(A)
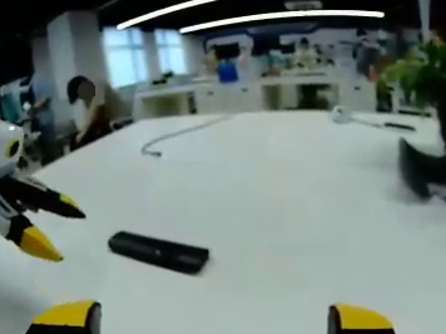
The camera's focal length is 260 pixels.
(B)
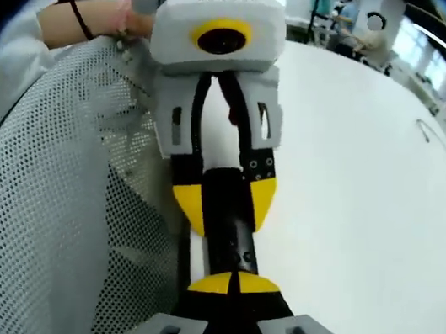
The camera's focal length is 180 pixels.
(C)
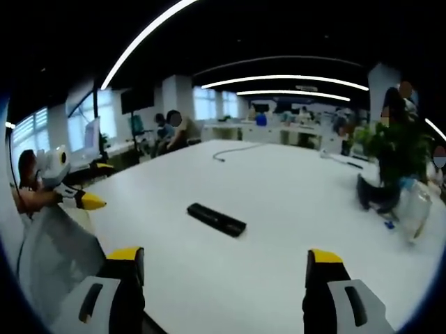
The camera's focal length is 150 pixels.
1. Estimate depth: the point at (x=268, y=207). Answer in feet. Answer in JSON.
{"result_ft": 1}
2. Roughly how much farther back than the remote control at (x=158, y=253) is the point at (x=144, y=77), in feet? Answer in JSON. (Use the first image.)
{"result_ft": 16}
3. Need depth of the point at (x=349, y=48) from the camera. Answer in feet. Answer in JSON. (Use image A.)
{"result_ft": 15}
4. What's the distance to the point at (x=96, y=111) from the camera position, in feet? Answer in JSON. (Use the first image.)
{"result_ft": 7}
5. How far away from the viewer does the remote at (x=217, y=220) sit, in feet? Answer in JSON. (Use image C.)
{"result_ft": 1}
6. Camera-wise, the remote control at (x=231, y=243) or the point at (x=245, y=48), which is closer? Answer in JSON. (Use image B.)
{"result": "point at (x=245, y=48)"}
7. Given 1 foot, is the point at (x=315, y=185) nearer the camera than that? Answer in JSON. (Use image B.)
{"result": true}
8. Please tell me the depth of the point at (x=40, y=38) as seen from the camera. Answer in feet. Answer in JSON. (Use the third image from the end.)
{"result_ft": 10}
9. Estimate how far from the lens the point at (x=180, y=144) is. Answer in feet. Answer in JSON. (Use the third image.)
{"result_ft": 8}
